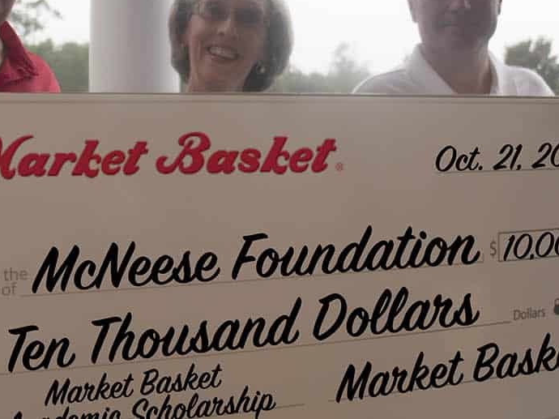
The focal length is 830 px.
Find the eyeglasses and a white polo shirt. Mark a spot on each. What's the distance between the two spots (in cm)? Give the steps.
Eyeglasses: at (224, 14), depth ~ 149.1 cm
White polo shirt: at (437, 85), depth ~ 157.1 cm
Difference in the image plane ~ 42.4 cm
Depth difference = 157.1 - 149.1 = 8.0 cm
Straight-line distance = sqrt(difference in the image plane**2 + depth difference**2) = sqrt(42.4**2 + 8.0**2) = 43.1 cm
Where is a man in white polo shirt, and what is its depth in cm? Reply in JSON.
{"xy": [467, 32], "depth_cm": 157.2}
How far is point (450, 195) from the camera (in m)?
1.280
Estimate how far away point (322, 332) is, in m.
1.220
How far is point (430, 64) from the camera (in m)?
1.593
